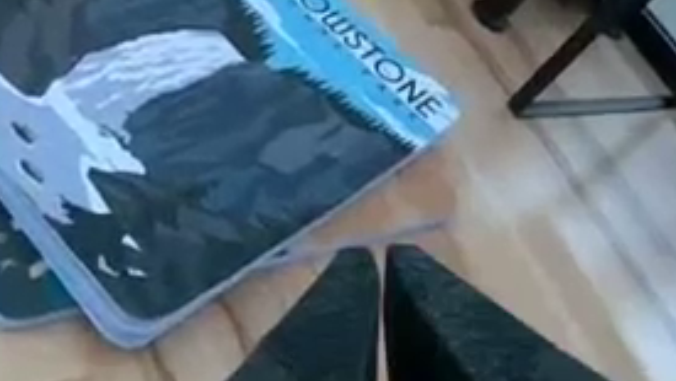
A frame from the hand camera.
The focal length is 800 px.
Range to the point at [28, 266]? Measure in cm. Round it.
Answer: ~25 cm.
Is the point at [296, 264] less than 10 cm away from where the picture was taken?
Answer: No.
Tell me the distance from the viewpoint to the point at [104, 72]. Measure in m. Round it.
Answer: ~0.30 m.
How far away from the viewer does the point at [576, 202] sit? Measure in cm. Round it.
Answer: ~44 cm.
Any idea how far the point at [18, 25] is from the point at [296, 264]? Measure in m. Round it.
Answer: ~0.14 m.
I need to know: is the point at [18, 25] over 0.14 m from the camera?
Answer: Yes.
